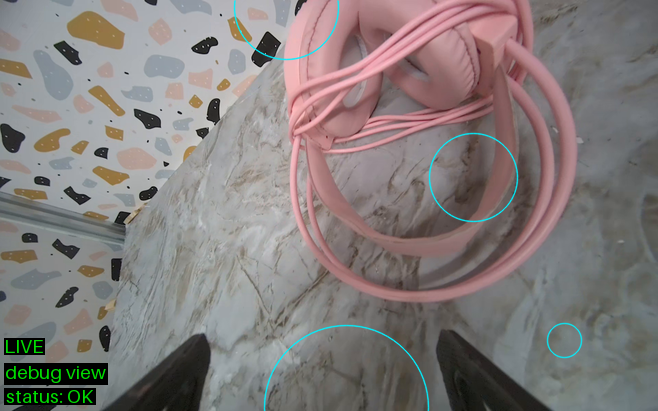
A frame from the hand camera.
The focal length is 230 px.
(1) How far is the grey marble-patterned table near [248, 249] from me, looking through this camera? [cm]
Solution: approx. 27.5 cm
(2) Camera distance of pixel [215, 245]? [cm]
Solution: approx. 31.5 cm
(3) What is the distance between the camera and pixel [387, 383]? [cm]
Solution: approx. 15.3 cm
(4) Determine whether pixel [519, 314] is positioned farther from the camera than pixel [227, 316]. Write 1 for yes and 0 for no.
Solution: 0
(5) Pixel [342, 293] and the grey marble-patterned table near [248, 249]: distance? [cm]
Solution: approx. 13.6 cm
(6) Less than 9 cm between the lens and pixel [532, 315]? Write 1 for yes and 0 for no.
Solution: 0
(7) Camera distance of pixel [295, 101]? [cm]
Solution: approx. 17.5 cm
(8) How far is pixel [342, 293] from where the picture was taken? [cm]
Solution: approx. 19.1 cm
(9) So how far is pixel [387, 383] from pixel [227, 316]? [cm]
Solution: approx. 18.4 cm
